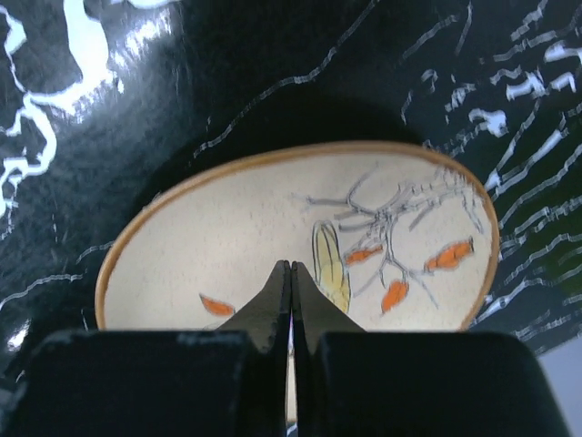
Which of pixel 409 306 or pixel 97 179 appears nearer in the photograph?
pixel 97 179

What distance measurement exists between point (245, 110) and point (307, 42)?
3.4 centimetres

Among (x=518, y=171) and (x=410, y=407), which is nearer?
(x=410, y=407)

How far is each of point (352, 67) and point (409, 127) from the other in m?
0.04

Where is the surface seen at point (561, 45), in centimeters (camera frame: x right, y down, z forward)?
(11.3, -7.5, 14.9)

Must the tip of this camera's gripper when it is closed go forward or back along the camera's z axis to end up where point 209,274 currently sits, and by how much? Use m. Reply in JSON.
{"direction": "forward", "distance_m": 0.019}

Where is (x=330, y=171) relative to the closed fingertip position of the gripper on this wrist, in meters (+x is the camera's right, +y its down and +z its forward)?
(0.016, -0.039, -0.008)

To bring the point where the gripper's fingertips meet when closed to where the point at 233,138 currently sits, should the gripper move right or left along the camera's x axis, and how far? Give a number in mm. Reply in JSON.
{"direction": "left", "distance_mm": 23}

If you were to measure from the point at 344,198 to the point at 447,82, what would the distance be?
2.57 inches

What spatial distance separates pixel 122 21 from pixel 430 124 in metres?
0.13

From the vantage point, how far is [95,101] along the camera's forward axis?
0.12 metres

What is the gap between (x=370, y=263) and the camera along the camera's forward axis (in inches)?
7.23

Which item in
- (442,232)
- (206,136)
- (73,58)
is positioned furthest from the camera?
(442,232)

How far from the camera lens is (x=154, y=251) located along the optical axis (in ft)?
0.48

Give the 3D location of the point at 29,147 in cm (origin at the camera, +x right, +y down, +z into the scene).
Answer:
(-9.8, -2.8, 13.0)

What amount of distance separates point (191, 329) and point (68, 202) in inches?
3.46

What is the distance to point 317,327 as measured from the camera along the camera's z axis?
8.1 centimetres

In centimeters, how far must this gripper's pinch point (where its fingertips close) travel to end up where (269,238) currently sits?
2.0

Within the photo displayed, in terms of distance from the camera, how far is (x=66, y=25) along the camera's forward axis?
111mm

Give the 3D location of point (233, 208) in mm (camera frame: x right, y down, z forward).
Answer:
(-25, -6, 144)

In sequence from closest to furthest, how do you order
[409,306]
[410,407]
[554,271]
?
1. [410,407]
2. [409,306]
3. [554,271]

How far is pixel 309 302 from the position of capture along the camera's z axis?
0.10 meters

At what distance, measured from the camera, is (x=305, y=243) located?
16.8 centimetres

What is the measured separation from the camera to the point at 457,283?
7.71 inches

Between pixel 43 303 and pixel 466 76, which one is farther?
pixel 43 303

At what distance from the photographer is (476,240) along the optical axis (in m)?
0.18

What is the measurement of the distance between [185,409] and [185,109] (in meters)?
0.12
